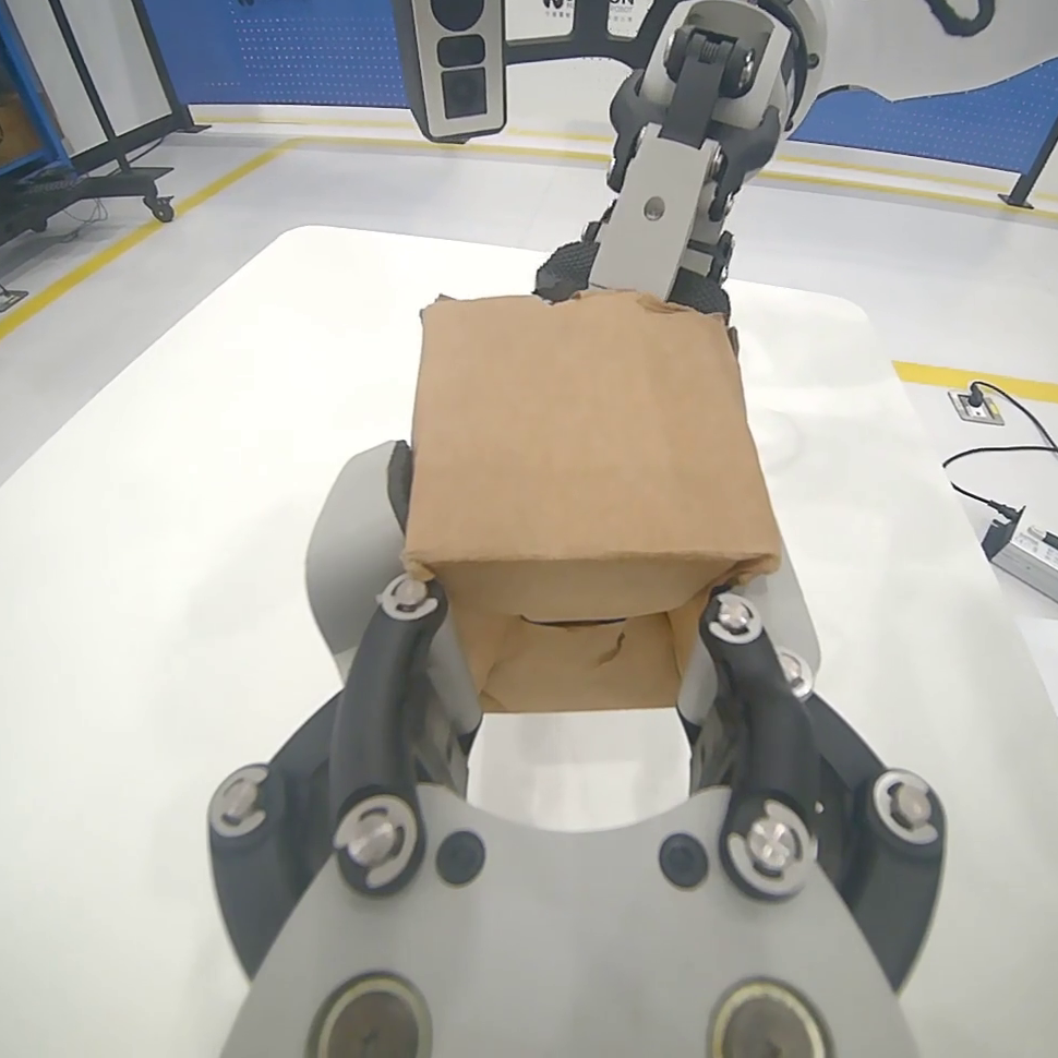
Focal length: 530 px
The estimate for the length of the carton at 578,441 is 3.9 inches.
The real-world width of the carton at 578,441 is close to 2.6 inches.
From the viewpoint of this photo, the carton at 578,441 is 4.1 inches away.
